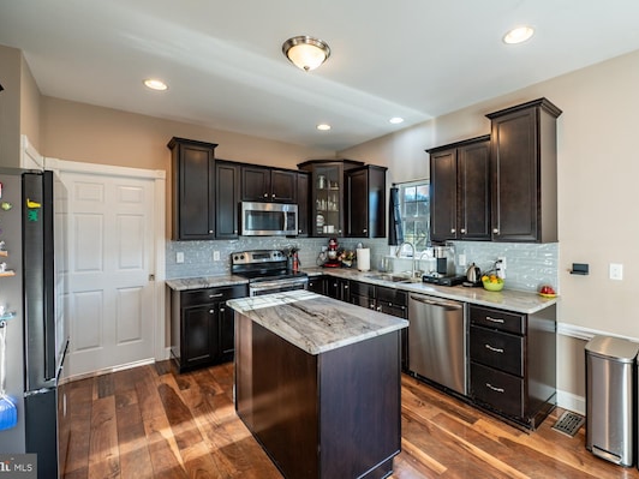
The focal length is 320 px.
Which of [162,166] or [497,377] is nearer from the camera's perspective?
[497,377]

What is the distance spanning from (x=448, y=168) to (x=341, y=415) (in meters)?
2.58

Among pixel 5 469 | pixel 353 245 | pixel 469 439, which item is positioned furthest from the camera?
pixel 353 245

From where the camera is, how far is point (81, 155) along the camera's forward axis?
137 inches

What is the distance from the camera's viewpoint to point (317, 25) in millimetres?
2096

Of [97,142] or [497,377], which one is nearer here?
[497,377]

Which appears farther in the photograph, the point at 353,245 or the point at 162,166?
the point at 353,245

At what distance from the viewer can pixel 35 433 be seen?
5.87 ft

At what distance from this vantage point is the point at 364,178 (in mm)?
4306

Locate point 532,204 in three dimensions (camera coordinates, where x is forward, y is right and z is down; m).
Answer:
(2.48, 1.77, -0.29)

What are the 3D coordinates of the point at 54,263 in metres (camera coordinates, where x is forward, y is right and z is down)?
(1.83, -1.41, 0.13)

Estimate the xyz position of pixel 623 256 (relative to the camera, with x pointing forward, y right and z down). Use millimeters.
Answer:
(2260, 2348, 128)

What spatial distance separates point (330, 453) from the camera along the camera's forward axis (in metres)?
1.70

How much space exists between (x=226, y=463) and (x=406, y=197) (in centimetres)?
337

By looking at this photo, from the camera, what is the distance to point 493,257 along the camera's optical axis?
122 inches

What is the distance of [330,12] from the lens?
1.96m

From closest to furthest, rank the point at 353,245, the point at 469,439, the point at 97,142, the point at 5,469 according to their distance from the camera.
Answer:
the point at 5,469 < the point at 469,439 < the point at 97,142 < the point at 353,245

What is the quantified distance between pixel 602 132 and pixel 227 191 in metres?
3.78

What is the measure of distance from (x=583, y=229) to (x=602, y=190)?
340 mm

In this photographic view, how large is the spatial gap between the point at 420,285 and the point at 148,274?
310 centimetres

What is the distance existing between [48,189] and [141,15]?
122cm

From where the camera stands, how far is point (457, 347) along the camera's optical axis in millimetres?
2759

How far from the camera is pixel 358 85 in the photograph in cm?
295
